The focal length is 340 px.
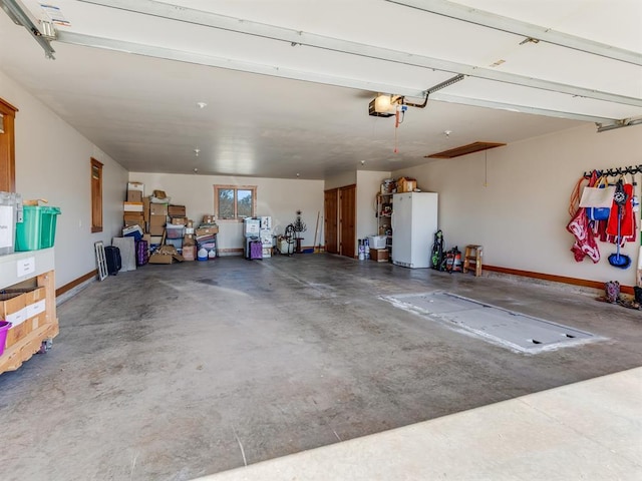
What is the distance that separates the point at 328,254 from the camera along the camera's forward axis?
1180 cm

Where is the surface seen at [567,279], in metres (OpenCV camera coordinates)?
(4.22, 0.66, 5.79)

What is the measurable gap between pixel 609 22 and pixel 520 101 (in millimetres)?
1703

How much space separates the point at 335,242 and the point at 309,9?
9.62m

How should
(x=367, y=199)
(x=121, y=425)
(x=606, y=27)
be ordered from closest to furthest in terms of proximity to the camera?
(x=121, y=425) < (x=606, y=27) < (x=367, y=199)

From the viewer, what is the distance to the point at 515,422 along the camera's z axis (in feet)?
5.73

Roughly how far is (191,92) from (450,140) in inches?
186

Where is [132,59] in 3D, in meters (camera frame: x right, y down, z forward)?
(-1.77, -1.70, 3.18)

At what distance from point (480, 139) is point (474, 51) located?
4.11 m

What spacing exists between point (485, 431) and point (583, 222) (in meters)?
5.19

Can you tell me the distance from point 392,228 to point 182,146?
5525mm

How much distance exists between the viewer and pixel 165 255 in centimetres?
923

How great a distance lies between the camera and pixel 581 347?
3.23 m

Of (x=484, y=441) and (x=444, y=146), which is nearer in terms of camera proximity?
(x=484, y=441)

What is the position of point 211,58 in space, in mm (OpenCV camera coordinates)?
(-933, -1546, 2873)

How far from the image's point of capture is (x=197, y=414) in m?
2.10

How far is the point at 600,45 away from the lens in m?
2.67

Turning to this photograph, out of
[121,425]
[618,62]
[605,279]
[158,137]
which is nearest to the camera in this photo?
[121,425]

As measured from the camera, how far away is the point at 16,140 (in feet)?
12.4

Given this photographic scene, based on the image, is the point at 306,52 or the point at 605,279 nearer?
the point at 306,52

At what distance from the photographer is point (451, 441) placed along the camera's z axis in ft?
5.23

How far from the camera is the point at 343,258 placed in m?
10.6
